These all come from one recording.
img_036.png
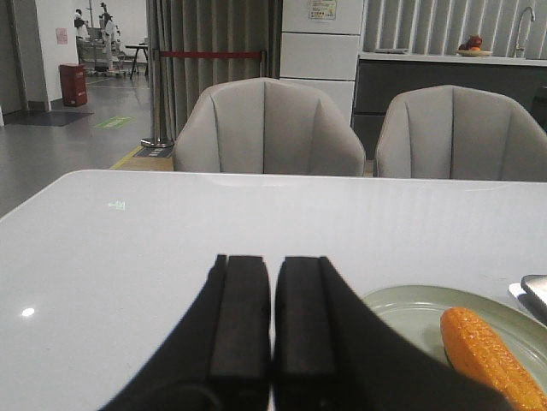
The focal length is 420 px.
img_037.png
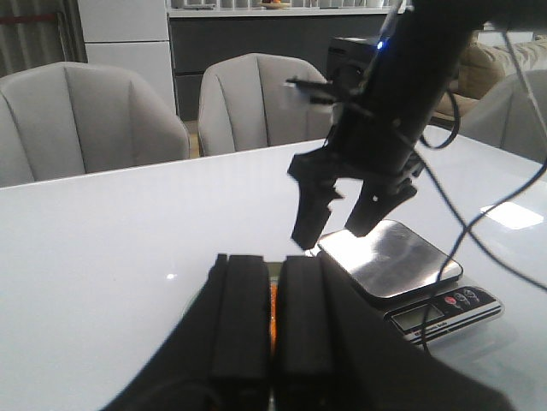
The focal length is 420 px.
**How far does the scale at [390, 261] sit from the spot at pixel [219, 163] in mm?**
around 491 millimetres

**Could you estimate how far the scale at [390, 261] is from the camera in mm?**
around 514 millimetres

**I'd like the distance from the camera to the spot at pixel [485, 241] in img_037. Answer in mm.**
around 626 millimetres

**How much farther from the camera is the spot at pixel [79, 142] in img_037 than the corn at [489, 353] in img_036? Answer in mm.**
755 millimetres

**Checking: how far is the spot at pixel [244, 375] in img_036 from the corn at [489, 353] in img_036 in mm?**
around 320 millimetres

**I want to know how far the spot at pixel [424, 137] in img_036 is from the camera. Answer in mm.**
around 1154 millimetres

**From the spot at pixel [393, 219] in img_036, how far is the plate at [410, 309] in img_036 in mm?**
around 261 millimetres

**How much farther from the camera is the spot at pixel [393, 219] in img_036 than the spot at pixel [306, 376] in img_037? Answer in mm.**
600 millimetres

